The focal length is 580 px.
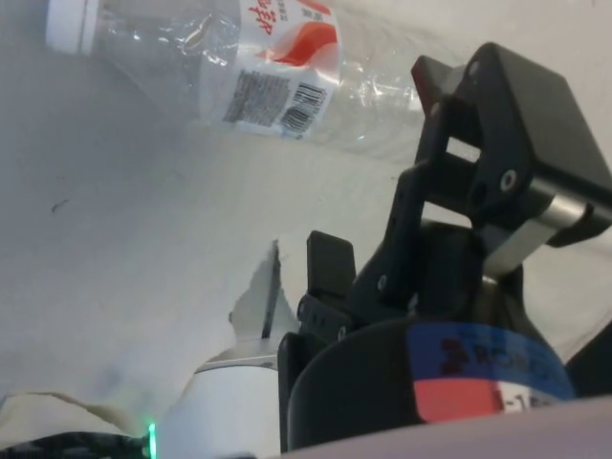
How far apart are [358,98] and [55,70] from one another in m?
0.157

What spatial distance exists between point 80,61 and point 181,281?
212 millimetres

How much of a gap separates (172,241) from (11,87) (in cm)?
15.7

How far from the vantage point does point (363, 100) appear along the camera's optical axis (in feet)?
0.903

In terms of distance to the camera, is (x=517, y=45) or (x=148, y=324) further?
(x=148, y=324)

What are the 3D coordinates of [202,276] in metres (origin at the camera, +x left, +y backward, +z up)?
(0.085, -0.470, -0.030)

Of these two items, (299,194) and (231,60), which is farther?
(299,194)

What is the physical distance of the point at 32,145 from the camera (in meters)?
0.337

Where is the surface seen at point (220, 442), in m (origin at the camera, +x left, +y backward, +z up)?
(0.080, -0.536, -0.185)

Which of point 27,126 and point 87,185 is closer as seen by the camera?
point 27,126

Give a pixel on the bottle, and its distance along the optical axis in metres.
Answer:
(273, 67), 0.251 metres

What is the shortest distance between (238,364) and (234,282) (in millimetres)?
122

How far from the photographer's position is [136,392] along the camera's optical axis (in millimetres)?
564

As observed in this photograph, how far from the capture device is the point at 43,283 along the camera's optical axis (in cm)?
44.0

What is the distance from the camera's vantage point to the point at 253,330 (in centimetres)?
55.9

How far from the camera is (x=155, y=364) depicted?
1.777 feet

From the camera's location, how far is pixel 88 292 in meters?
0.459

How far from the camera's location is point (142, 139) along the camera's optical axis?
1.138ft
